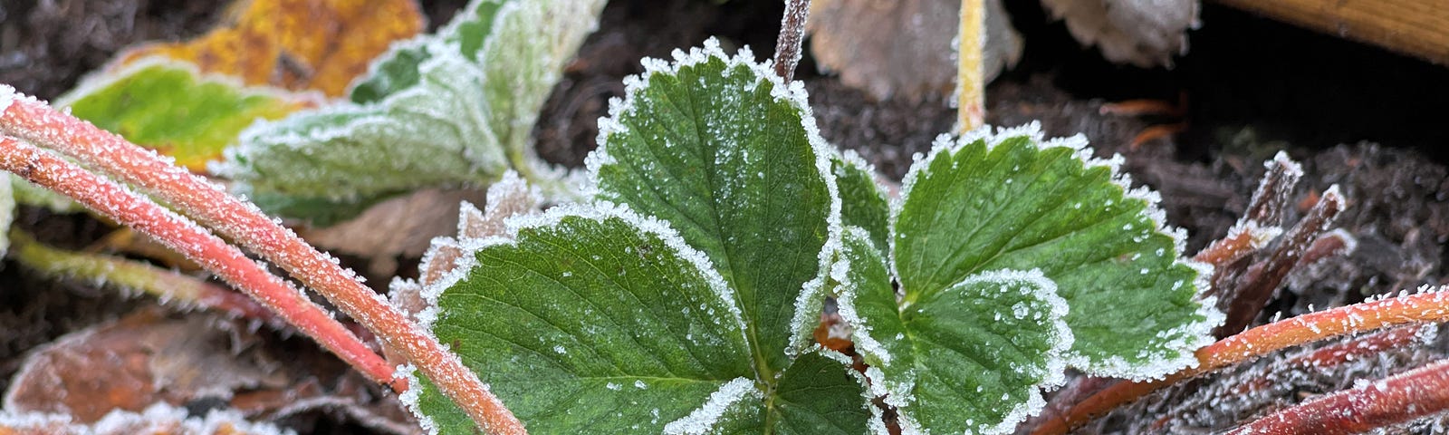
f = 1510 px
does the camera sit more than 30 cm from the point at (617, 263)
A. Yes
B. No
B
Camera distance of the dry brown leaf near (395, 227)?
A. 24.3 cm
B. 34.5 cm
A
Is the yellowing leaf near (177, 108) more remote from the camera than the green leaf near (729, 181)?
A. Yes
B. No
A
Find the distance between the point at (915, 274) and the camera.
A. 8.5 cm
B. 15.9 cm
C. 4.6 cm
B
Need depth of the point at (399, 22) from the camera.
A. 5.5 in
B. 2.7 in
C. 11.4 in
C
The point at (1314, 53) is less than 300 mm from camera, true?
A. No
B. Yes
B
